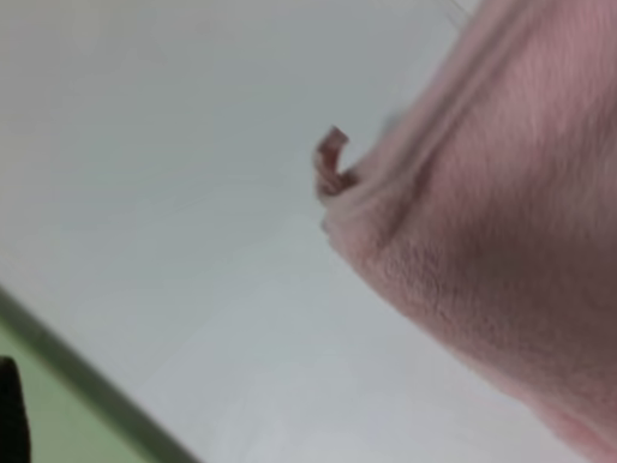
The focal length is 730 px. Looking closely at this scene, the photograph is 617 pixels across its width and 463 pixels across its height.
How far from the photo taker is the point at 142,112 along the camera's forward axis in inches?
11.75

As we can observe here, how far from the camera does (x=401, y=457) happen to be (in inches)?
10.11

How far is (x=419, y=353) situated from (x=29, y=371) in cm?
16.4

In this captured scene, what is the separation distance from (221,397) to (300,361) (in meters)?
0.035

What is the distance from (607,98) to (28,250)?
0.234m

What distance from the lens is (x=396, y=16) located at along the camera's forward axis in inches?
10.43

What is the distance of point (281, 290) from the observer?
274 mm

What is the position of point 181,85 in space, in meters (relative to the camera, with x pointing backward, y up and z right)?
(-0.293, 0.059, -0.051)

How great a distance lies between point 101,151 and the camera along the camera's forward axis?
11.97 inches

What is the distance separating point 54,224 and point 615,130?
220 millimetres

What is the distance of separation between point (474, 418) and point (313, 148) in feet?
0.363

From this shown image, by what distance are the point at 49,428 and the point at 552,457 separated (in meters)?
0.195

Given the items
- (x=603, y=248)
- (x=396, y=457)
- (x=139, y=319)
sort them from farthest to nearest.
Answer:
(x=139, y=319), (x=396, y=457), (x=603, y=248)

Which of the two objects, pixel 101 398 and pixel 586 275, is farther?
pixel 101 398

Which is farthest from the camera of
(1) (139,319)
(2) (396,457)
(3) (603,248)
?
(1) (139,319)

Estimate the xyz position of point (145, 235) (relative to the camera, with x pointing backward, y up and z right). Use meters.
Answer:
(-0.295, -0.002, -0.066)

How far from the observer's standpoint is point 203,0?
292 millimetres

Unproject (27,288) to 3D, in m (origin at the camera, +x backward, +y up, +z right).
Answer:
(-0.312, -0.024, -0.120)

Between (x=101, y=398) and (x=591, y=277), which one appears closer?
(x=591, y=277)

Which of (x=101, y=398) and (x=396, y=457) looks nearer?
(x=396, y=457)

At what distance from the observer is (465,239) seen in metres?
0.221

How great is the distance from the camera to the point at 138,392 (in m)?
0.291

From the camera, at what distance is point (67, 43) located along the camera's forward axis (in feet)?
1.026
